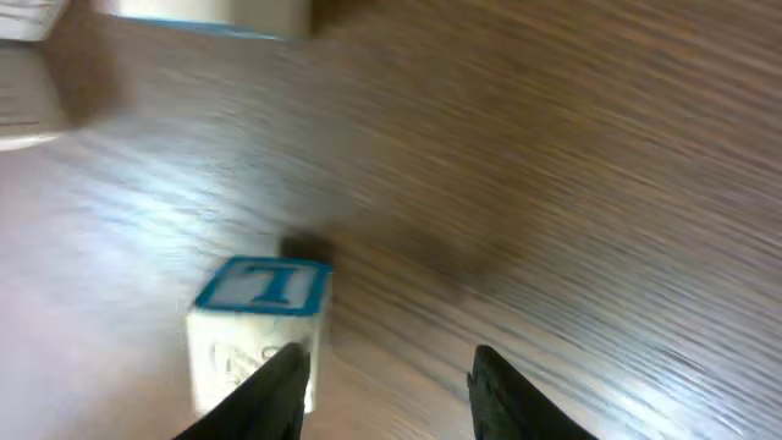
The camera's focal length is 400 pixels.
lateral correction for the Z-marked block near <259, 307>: left
